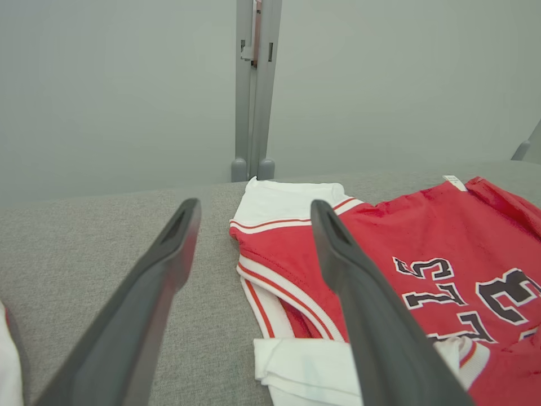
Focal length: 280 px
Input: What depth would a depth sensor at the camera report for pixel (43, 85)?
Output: 46.6 cm.
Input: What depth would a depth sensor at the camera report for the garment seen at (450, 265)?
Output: 27.4 cm.
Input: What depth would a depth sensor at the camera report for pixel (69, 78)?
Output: 47.4 cm.
